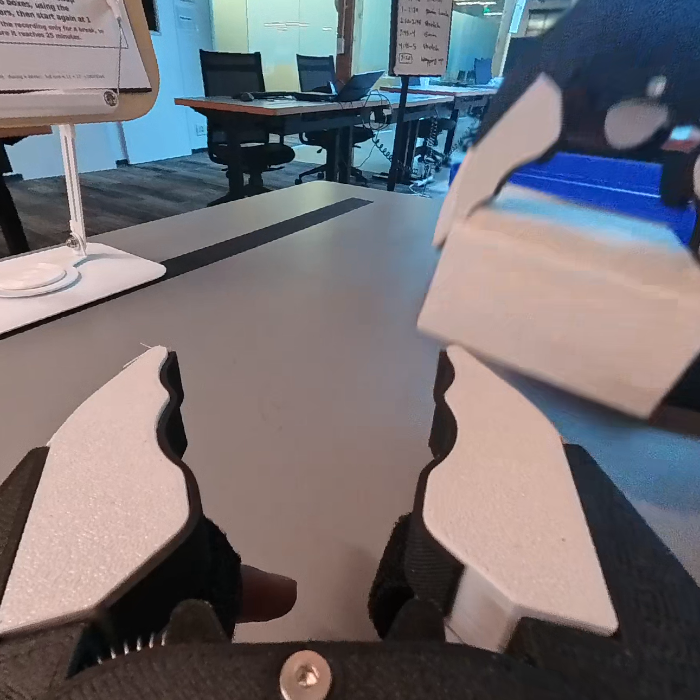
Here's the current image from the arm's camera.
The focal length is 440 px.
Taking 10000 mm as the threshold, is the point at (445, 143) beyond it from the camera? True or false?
False.

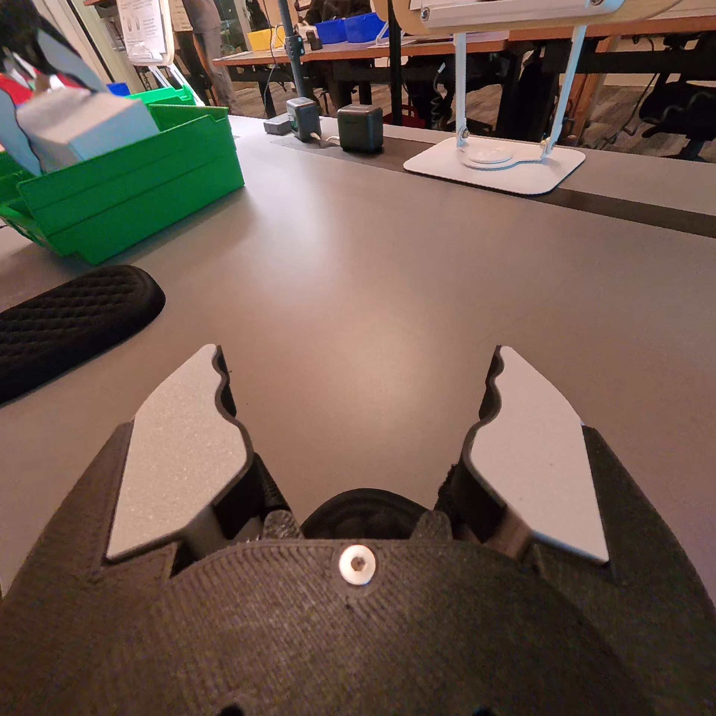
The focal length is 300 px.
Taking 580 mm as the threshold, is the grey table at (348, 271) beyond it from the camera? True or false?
False.

